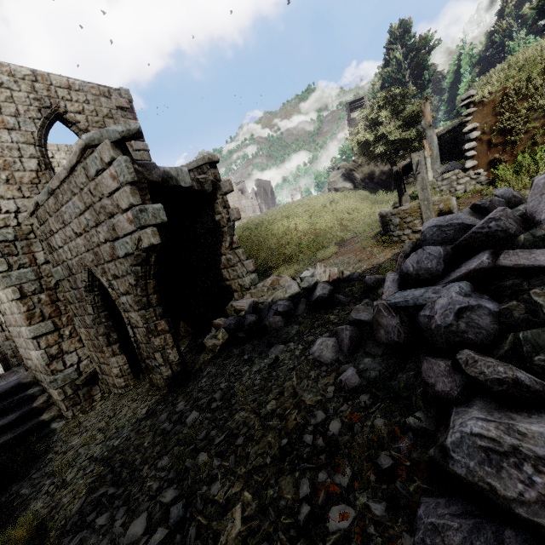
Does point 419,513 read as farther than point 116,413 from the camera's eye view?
No

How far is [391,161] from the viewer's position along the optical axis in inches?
818

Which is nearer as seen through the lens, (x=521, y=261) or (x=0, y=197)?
(x=521, y=261)

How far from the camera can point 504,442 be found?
1.79m

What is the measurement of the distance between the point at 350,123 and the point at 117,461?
44241mm

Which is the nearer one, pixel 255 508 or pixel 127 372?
pixel 255 508

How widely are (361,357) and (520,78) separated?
380 inches

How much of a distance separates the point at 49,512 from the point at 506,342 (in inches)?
260

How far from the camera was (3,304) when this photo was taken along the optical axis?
9078mm

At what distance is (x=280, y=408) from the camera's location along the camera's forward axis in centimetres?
384

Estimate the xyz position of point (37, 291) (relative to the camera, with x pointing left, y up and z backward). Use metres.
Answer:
(7.16, -0.58, -8.29)

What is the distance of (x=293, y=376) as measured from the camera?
14.3 feet

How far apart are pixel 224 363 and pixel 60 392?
6087 mm

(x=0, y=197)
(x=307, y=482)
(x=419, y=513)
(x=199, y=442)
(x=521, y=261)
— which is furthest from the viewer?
(x=0, y=197)

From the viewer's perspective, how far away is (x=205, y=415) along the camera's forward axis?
4480 millimetres

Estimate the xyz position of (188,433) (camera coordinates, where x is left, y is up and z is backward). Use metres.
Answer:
(1.33, -2.56, -4.33)

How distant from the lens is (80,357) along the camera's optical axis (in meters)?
8.93

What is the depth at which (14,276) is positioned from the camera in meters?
7.93

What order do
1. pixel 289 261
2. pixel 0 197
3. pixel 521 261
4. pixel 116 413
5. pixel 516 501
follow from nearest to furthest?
pixel 516 501, pixel 521 261, pixel 116 413, pixel 0 197, pixel 289 261

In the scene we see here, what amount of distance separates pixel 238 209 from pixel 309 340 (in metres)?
4.84

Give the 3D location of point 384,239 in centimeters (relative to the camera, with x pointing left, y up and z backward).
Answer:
(-339, 99, -824)

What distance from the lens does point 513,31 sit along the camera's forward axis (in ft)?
100

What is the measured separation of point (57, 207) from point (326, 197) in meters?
14.8
